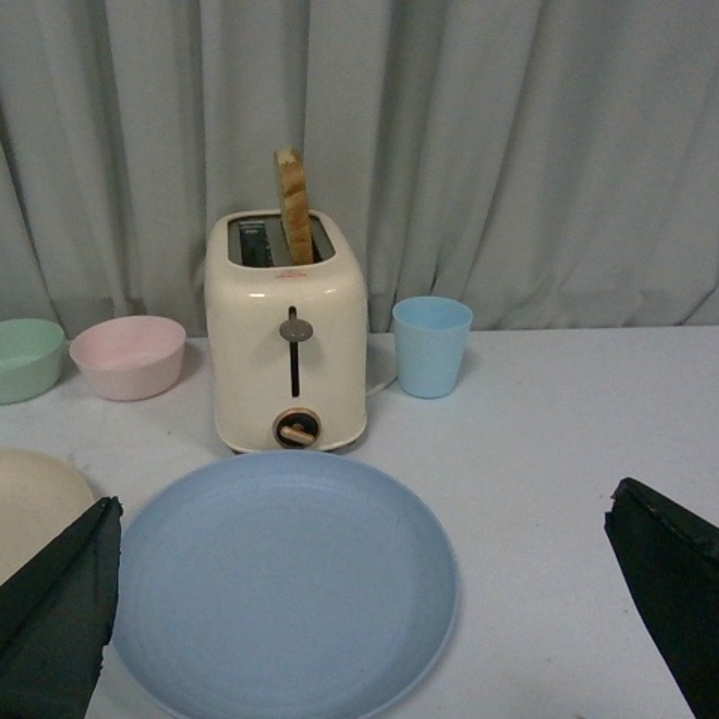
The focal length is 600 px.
### I'm curious how wide the pink bowl at pixel [144, 343] is.
(a) 0.051 metres
(b) 0.237 metres
(c) 0.110 metres
(d) 0.023 metres
c

### Which is more close to camera, the pink bowl at pixel [144, 343] or the blue plate at pixel [289, 577]?
(a) the blue plate
(b) the pink bowl
a

